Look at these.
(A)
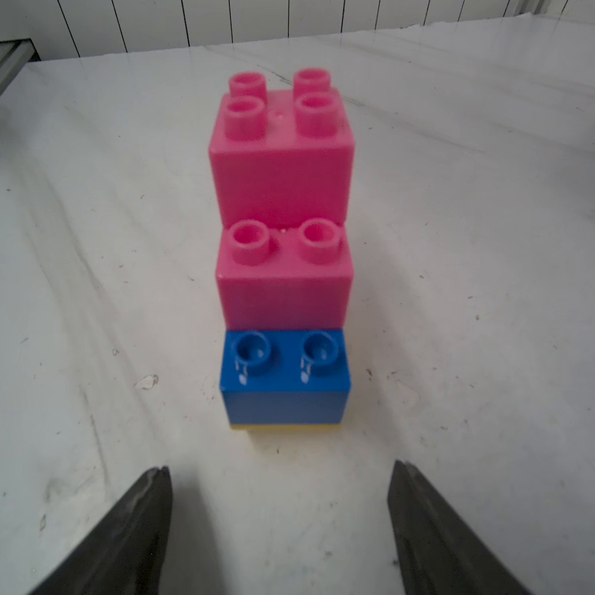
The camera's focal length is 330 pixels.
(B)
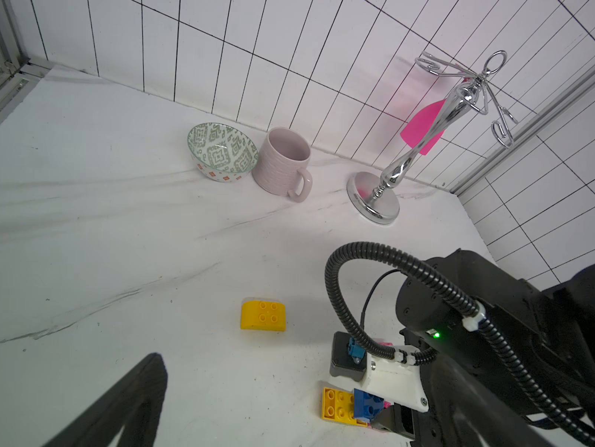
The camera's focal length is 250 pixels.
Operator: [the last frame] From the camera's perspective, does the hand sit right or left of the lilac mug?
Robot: Right.
